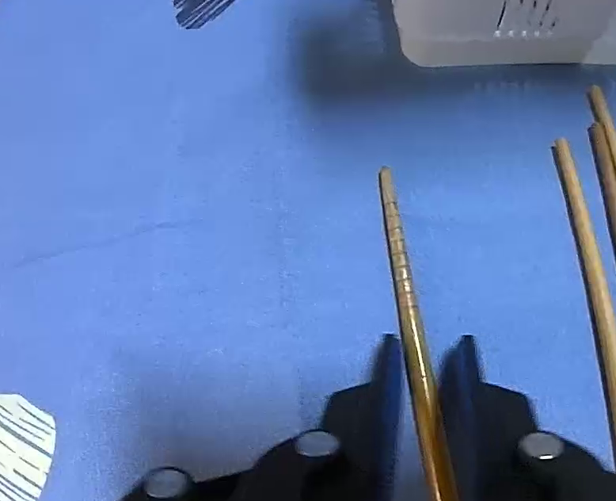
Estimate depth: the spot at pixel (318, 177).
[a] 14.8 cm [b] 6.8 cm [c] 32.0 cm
[a]

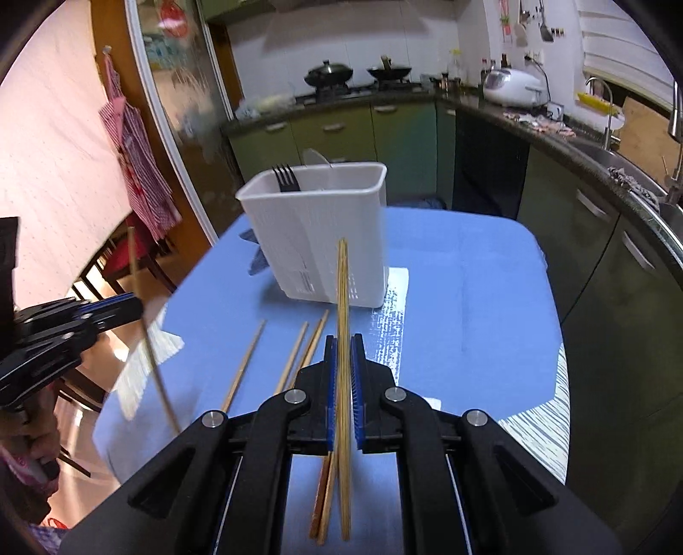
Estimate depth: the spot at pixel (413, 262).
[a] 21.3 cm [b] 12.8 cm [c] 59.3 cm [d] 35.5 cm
[d]

